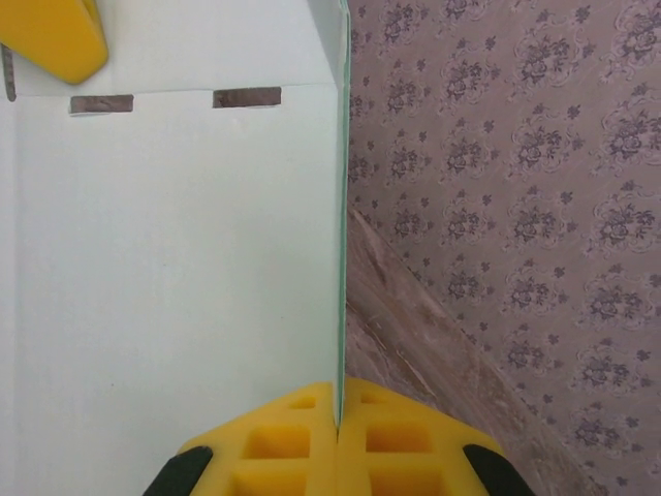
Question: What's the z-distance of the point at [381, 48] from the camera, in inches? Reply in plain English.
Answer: Measured from the camera, the point at [381, 48] is 20.8 inches away.

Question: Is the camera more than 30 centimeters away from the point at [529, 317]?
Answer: Yep

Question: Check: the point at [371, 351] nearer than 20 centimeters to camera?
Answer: Nope

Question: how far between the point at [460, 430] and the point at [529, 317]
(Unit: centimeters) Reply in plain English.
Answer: The distance separating the point at [460, 430] and the point at [529, 317] is roughly 48.6 centimeters.

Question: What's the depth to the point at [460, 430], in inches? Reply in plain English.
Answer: Seen from the camera, the point at [460, 430] lies at a depth of 2.7 inches.

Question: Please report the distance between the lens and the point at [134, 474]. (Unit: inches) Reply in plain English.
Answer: Measured from the camera, the point at [134, 474] is 4.4 inches away.

